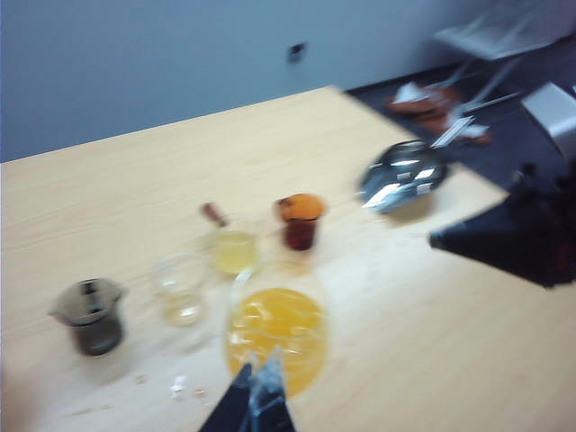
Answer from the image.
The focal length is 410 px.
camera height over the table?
41.5 cm

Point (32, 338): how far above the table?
0.0 cm

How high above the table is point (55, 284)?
0.0 cm

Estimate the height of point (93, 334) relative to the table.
4.1 cm

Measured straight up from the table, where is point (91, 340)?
2.9 cm

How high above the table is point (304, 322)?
16.6 cm

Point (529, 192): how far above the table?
26.3 cm

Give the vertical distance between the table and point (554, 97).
32.1 cm

